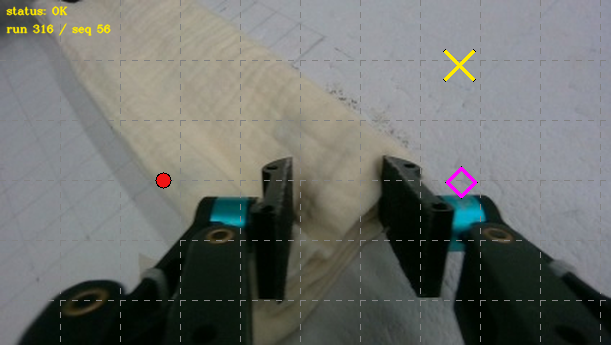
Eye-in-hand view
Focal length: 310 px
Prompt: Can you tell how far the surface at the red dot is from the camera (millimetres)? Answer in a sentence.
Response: It's roughly 120 millimeters from the lens.

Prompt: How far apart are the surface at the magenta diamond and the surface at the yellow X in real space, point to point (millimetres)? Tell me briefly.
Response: Looks like 57 millimeters.

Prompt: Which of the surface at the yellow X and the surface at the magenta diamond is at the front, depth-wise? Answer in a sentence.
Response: The closer one is the surface at the magenta diamond.

